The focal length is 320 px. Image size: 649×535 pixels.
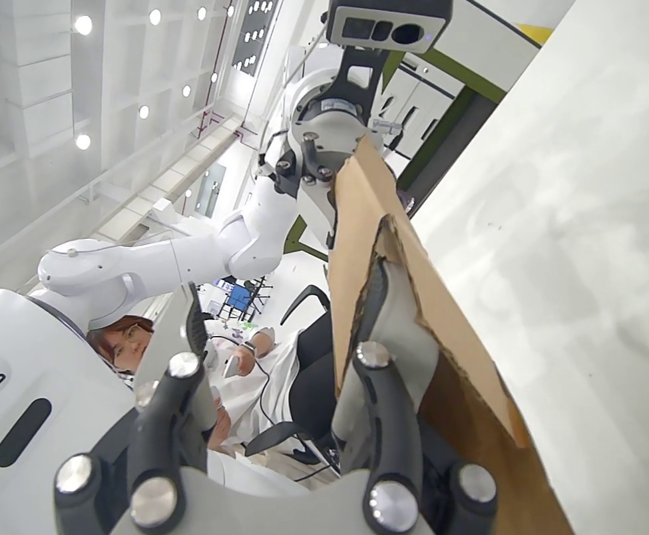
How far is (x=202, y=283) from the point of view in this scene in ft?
1.706

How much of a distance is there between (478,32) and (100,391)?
160.8 centimetres

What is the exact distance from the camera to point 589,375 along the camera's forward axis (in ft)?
0.752

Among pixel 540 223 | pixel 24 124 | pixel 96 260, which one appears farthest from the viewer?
pixel 24 124

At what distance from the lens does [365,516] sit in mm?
56

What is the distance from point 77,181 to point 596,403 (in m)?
5.921

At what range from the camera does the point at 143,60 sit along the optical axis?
14.857ft

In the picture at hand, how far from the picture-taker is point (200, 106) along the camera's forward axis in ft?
20.776

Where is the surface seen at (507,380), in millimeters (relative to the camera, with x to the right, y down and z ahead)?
(165, 101, 290)

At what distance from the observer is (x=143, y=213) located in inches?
204.58

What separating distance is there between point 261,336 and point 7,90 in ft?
15.673

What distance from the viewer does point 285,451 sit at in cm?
91.7

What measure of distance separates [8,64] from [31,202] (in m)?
1.697

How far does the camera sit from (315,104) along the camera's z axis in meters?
0.270

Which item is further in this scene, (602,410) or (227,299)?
(227,299)

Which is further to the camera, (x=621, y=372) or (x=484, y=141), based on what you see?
(x=484, y=141)

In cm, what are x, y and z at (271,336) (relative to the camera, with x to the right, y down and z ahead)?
(-18.2, 22.9, 105.7)

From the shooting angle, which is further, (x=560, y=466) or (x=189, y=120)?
(x=189, y=120)

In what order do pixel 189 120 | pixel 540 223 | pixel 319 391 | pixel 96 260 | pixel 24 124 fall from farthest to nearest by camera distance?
1. pixel 189 120
2. pixel 24 124
3. pixel 319 391
4. pixel 96 260
5. pixel 540 223

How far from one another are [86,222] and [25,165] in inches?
51.21

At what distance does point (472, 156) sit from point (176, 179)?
6358 millimetres

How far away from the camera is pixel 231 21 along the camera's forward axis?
5626 mm

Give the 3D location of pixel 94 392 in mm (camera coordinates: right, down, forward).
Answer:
(-272, 147, 335)
